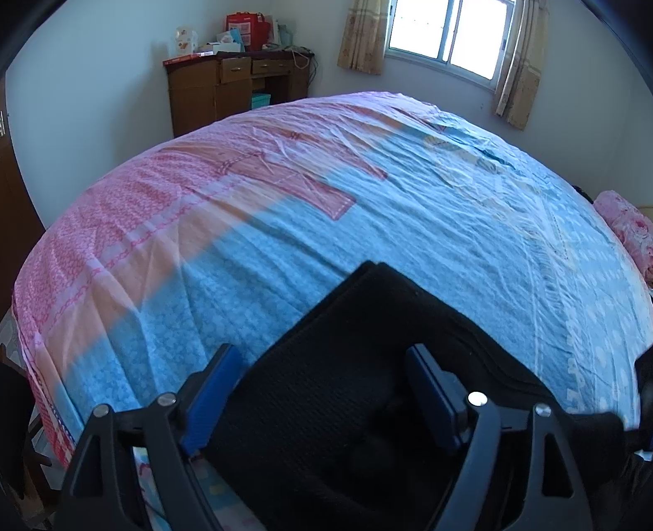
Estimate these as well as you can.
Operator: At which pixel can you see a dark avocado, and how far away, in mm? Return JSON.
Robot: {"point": null, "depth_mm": null}
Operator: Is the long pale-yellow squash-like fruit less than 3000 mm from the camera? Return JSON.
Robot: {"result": null}
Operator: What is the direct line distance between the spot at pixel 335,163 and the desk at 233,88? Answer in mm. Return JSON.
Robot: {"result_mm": 1500}
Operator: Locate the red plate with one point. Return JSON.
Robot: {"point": null}
